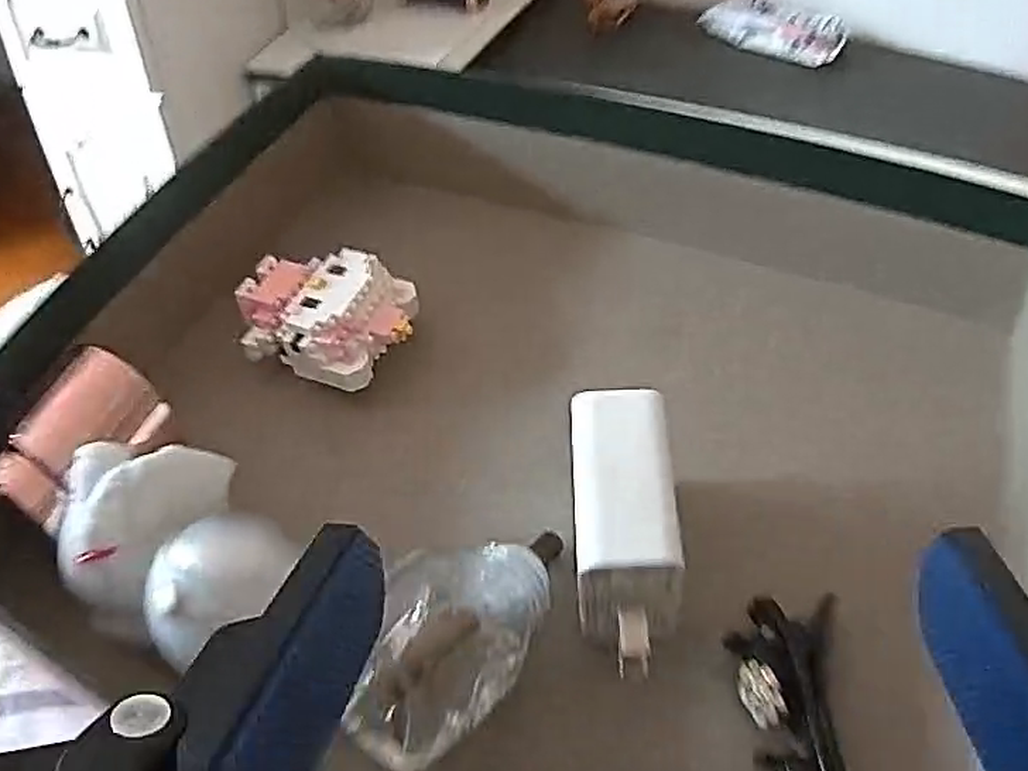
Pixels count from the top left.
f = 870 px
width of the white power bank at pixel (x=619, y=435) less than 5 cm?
yes
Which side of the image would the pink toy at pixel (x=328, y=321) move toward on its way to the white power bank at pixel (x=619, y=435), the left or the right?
right
